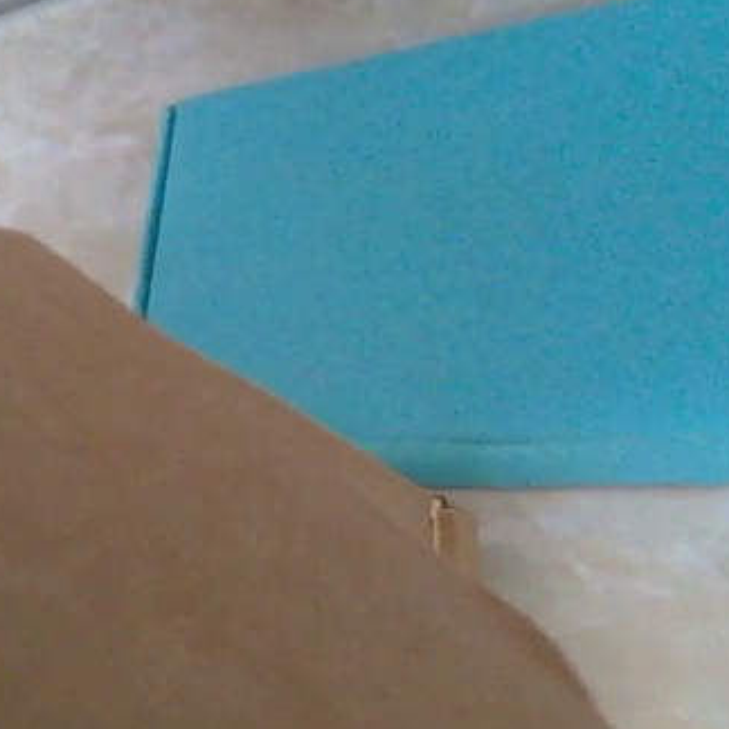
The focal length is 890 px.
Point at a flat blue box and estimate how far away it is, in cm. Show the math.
Location: (505, 228)
Opposite edges: (469, 36), (502, 487)
Size in the image = √((502 - 469)² + (487 - 36)²) = 452 px
Actual size ≈ 13.5 cm
Distance from the camera = focal length × actual size / size in the image = 890 × 13.5 / 452 = 26.6 cm
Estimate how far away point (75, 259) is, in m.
0.359
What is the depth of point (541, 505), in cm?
24.9
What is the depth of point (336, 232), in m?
0.269
